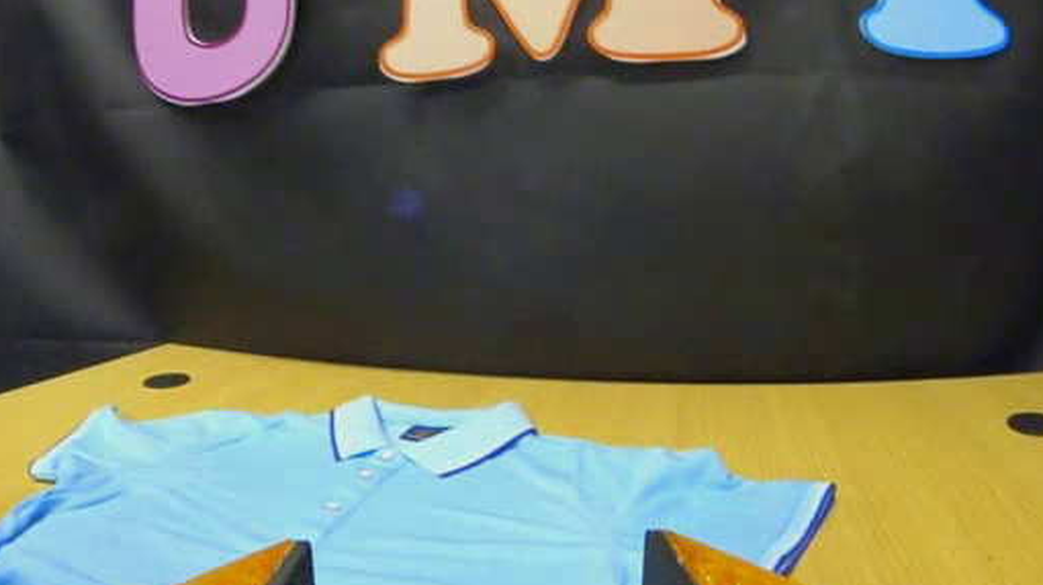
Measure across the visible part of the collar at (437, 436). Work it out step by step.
Real size ≈ 15.0 cm
Opposite edges: (329, 432), (515, 440)
Size in the image = √((515 − 329)² + (440 − 432)²) = 186 px
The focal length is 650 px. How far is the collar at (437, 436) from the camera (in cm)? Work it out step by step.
Distance from the camera = focal length × real size / size in the image = 650 × 15.0 / 186 = 52.4 cm
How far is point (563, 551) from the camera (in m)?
0.32
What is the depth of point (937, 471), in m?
0.36
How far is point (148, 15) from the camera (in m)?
0.70
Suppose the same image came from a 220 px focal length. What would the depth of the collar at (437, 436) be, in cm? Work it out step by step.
Distance from the camera = focal length × real size / size in the image = 220 × 15.0 / 186 = 17.7 cm
